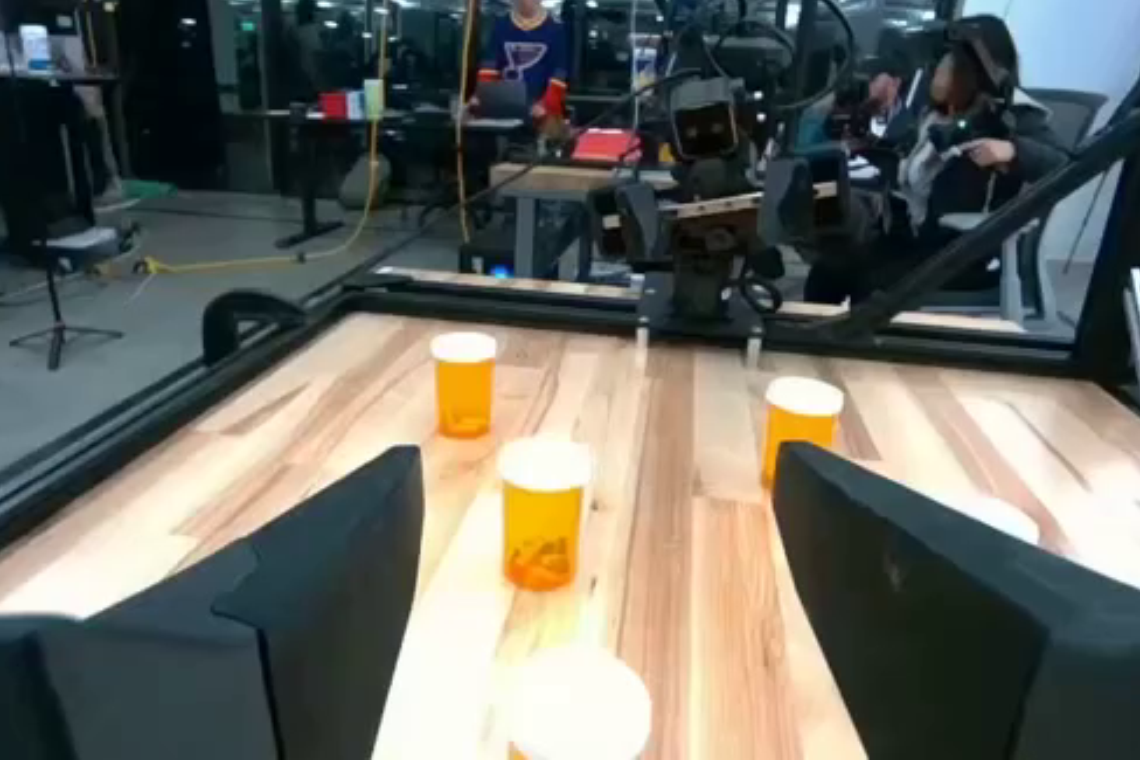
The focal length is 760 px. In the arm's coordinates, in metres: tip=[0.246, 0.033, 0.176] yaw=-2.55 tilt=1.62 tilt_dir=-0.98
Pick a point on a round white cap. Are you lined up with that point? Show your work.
Round white cap: pixel (540, 464)
Where the gripper would land if lowered vertically: below the image
Error right in the image ≈ -0.003 m
Error up in the image ≈ 0.244 m
Image right, in the arm's axes = (cos(yaw), sin(yaw)) = (cos(-2.55), sin(-2.55)) = (-0.830, -0.558)
Image up, in the arm's axes = (-sin(yaw), cos(yaw)) = (0.558, -0.830)
Move = error right · image right + error up · image up = -0.003 · (-0.830, -0.558) + 0.244 · (0.558, -0.830) = (0.139, -0.201) m
Goal = tip + move = (0.246, 0.033) + (0.139, -0.201) = (0.385, -0.168) m
Length of the move = √(0.139² + (-0.201)²) = 0.244 m
Lined up (within 0.02 m)? 0.244 ≥ 0.02, so no
